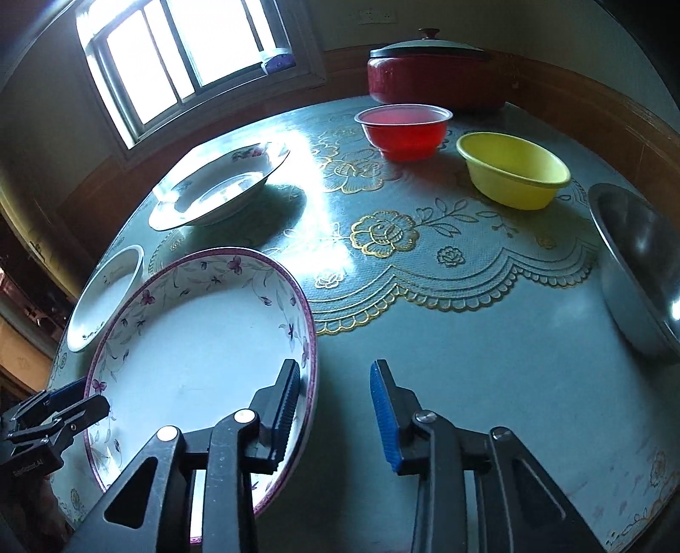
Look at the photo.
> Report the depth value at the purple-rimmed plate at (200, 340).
16.0 cm
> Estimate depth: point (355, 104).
52.1 cm
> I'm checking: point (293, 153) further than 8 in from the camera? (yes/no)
Yes
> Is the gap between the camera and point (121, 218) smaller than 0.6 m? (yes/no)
No
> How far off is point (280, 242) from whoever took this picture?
21.4 cm
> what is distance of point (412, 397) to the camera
8.7 cm
